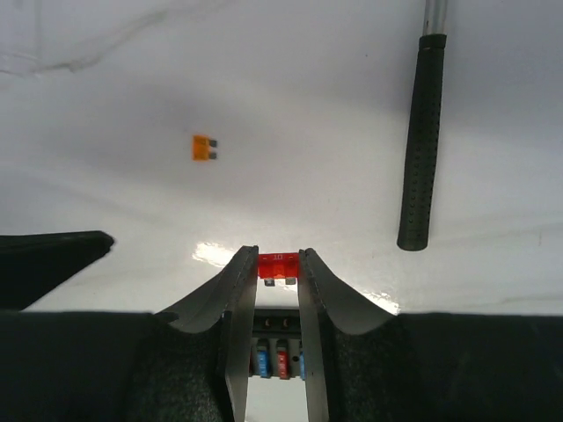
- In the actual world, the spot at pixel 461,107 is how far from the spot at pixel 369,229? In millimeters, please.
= 100
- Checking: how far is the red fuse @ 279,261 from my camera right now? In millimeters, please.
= 150
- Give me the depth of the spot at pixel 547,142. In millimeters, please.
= 212
